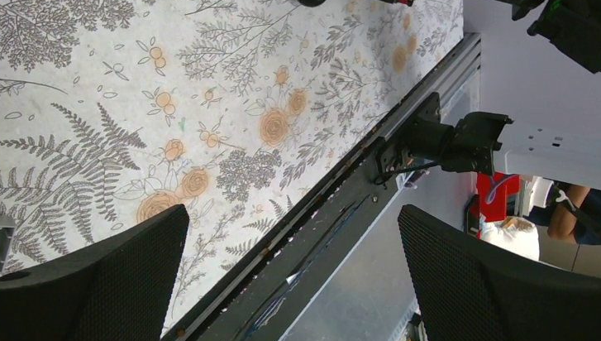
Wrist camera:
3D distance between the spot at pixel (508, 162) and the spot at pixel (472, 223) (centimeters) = 58.4
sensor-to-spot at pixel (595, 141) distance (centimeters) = 42.6
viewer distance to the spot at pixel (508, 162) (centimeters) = 47.8
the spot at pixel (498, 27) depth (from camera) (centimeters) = 70.8
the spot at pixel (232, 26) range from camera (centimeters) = 31.9
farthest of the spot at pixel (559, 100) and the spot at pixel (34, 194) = spot at pixel (559, 100)
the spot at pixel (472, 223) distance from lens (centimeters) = 100.1
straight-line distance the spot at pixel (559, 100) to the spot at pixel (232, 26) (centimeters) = 71.8
